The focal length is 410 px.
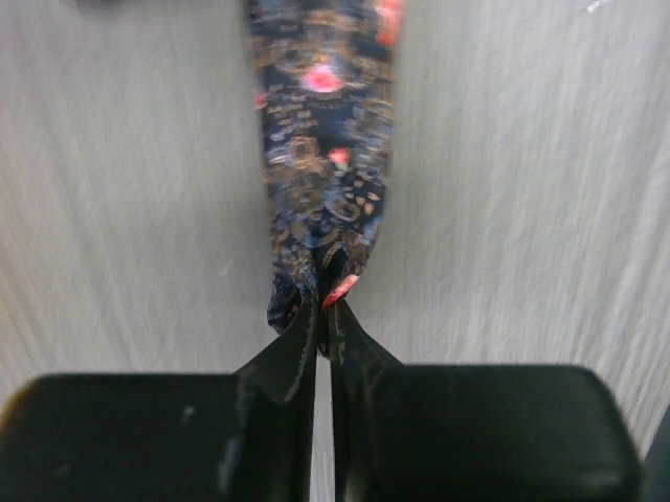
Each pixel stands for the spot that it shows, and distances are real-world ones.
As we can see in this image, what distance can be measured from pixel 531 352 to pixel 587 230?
5.2cm

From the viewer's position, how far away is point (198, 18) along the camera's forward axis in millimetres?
123

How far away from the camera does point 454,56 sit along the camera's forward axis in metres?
0.12

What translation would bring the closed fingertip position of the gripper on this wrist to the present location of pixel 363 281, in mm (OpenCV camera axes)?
(14, -8, 5)

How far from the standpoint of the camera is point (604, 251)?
0.14 meters

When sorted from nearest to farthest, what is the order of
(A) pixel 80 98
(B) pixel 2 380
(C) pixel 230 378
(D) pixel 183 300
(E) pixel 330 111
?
1. (C) pixel 230 378
2. (E) pixel 330 111
3. (A) pixel 80 98
4. (D) pixel 183 300
5. (B) pixel 2 380

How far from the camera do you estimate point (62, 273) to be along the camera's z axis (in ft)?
0.56

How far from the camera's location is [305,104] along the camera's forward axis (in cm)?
11.7

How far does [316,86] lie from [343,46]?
0.042ft

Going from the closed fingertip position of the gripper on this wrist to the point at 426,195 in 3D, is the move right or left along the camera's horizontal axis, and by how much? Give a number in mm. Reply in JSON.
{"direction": "right", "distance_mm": 34}

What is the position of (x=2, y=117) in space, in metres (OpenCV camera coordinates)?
(-0.118, -0.048, 0.144)

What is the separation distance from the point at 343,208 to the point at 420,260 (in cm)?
4.0

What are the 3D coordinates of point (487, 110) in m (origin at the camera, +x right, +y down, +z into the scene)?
(0.046, -0.043, 0.124)

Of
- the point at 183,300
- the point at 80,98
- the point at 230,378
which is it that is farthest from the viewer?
the point at 183,300

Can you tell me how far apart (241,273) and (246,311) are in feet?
0.06

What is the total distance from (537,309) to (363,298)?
0.06 metres

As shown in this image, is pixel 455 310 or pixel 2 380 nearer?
pixel 455 310

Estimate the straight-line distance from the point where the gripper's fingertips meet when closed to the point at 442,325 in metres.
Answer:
0.05

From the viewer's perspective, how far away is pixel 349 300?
15.9cm

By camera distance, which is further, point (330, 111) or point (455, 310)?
point (455, 310)

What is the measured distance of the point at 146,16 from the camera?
124 millimetres

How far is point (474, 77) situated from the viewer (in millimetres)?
121

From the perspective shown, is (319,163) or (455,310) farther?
(455,310)

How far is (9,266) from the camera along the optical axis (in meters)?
0.17

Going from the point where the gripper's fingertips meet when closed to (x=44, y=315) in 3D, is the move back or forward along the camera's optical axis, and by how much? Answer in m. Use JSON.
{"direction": "forward", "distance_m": 0.032}

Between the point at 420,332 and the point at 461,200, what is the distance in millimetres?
55

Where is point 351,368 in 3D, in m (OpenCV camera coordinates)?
(0.003, 0.023, 0.082)
